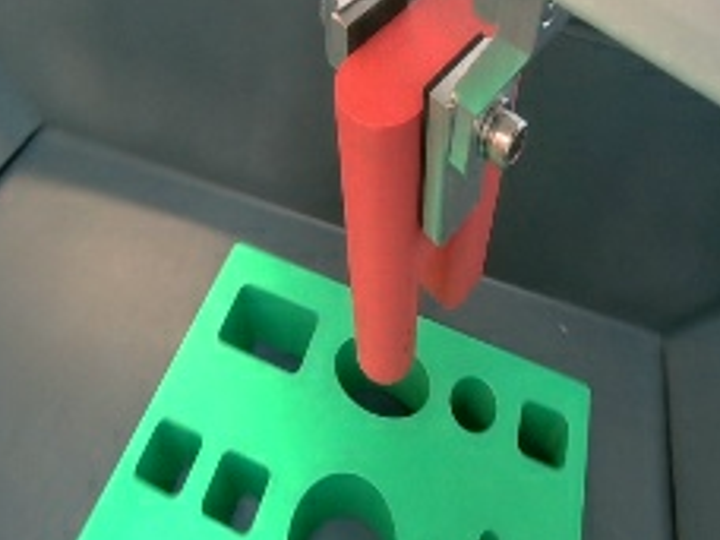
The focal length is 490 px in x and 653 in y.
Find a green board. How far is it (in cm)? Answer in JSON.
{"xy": [263, 450], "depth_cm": 25.8}
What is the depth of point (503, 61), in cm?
10.9
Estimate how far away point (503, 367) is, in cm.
28.9
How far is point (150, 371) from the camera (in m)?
0.33
